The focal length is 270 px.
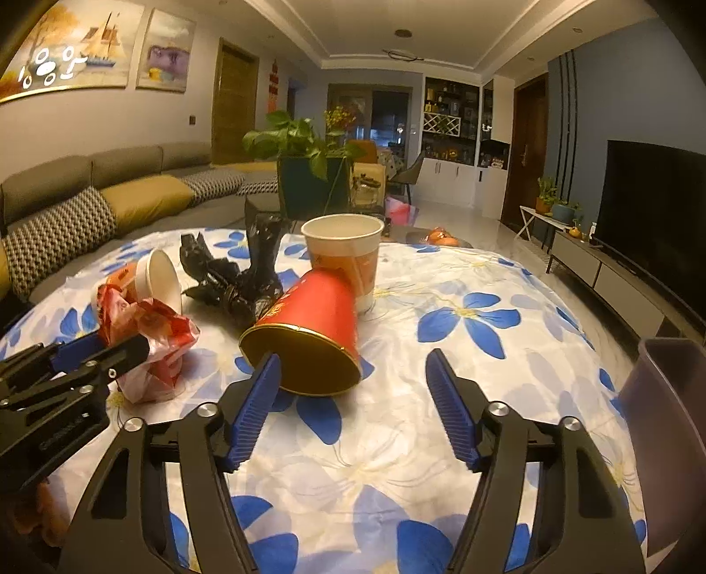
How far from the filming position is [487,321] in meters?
0.213

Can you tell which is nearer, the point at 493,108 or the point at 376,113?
the point at 493,108

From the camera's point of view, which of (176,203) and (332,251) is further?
(176,203)

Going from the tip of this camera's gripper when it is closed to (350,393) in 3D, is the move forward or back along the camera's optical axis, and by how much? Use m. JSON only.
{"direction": "forward", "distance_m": 0.046}

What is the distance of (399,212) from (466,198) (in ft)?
9.950

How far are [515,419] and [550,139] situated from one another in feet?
11.792

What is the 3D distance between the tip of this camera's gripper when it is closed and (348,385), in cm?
4.4

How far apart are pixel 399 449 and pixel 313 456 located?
49 mm

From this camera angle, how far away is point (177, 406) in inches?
5.85

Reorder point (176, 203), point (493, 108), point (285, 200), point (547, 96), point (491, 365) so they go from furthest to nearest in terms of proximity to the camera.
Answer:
1. point (493, 108)
2. point (547, 96)
3. point (176, 203)
4. point (285, 200)
5. point (491, 365)

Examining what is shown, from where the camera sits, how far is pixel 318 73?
387.2 cm

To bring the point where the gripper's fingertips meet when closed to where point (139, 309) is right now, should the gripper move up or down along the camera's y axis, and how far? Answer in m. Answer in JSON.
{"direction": "up", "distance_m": 0.023}

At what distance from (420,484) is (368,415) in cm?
5.8

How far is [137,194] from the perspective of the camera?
1.140m

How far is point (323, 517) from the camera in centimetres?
10.0

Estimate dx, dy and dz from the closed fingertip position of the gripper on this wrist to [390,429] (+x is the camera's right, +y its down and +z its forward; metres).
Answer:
(0.022, 0.047, 0.017)

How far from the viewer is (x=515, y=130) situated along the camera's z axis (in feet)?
10.262

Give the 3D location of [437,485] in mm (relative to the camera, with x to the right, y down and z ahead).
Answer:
(43, 99, 108)

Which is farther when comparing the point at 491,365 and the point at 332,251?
the point at 332,251

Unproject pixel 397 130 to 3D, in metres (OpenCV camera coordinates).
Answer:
(0.816, -2.861, 4.262)

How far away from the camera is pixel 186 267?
222mm

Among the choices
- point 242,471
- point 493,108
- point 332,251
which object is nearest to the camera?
point 242,471

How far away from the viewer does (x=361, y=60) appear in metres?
3.563

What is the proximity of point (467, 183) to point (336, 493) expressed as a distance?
16.630 ft

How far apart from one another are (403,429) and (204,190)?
6.593 ft

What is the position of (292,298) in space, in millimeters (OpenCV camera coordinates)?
(-40, 6, 179)

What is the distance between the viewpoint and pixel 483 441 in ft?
0.204
